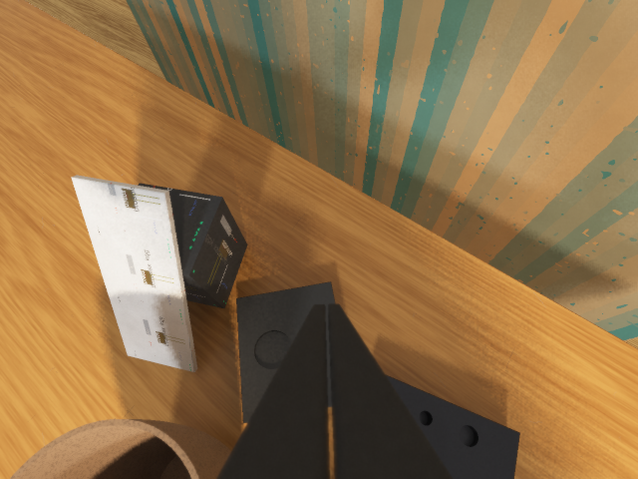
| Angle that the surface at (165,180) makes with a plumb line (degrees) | 90° |
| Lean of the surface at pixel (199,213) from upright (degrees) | 90° |
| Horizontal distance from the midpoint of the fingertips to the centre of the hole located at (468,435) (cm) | 10 cm |
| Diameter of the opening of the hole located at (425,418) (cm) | 1 cm |
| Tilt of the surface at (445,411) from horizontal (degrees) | 0° |
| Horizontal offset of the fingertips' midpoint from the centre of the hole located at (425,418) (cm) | 7 cm |
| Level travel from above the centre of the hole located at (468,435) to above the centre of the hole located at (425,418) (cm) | 3 cm |
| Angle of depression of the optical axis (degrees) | 62° |
